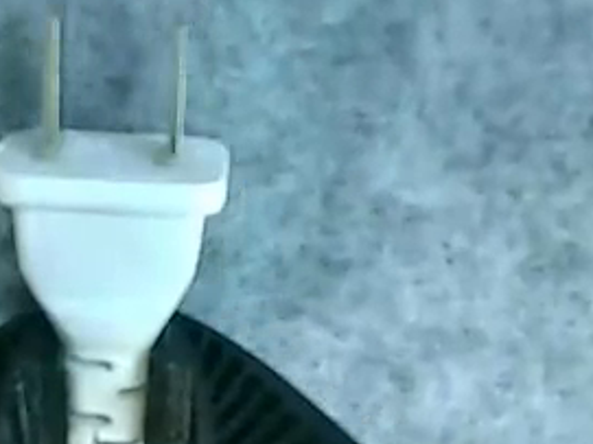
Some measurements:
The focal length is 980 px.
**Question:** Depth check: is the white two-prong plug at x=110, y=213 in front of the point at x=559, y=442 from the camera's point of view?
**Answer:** yes

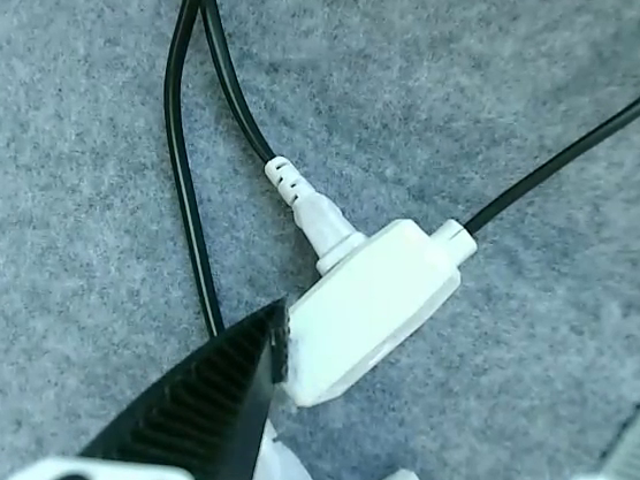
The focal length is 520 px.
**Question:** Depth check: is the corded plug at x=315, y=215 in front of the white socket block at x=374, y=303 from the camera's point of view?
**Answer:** no

